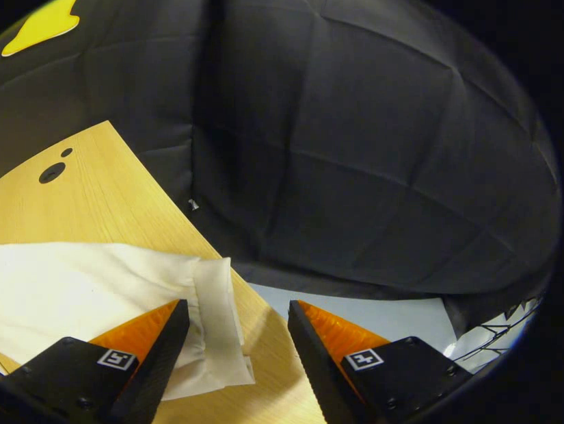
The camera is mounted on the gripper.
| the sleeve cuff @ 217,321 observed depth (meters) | 0.134 |
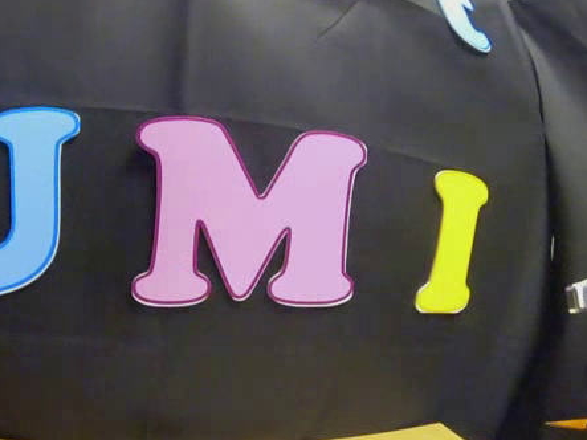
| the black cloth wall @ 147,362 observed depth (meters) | 0.585 |
